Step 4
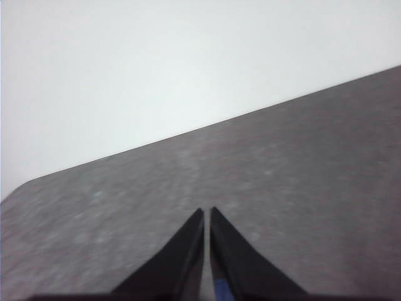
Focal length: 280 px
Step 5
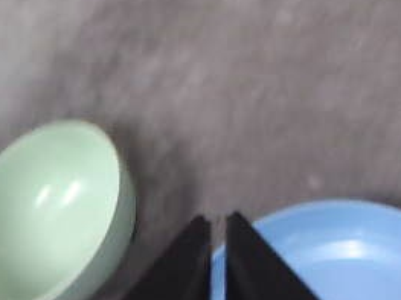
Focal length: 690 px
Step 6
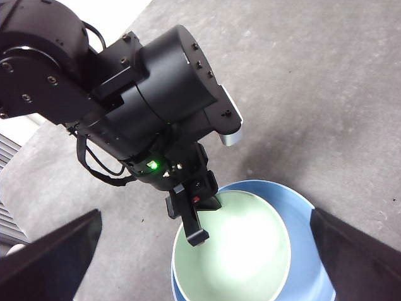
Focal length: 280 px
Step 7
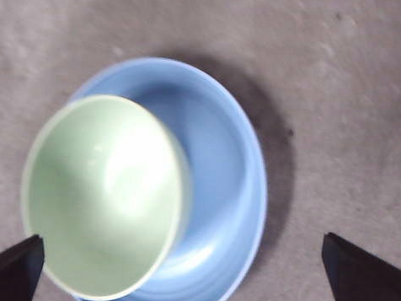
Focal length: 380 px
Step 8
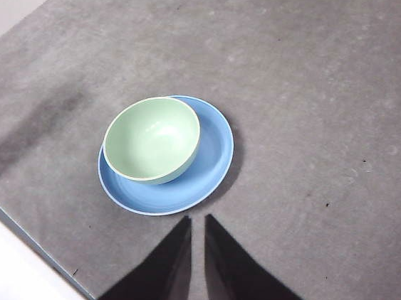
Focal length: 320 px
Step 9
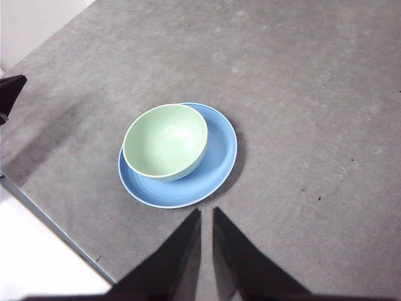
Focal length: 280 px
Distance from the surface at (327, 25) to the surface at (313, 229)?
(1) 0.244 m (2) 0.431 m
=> 2
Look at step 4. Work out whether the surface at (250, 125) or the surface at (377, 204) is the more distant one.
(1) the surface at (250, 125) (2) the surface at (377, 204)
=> 1
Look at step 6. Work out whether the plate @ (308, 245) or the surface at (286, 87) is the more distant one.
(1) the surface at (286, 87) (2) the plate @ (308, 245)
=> 1
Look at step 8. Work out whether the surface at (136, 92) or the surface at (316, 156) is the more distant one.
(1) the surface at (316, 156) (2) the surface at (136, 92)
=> 2
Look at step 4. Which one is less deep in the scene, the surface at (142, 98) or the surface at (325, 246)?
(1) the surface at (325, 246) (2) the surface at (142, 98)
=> 1
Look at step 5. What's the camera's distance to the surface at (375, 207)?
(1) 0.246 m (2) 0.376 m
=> 2
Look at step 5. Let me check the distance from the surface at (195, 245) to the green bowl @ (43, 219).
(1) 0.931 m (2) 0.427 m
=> 2
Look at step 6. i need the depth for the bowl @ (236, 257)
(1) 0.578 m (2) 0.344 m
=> 2
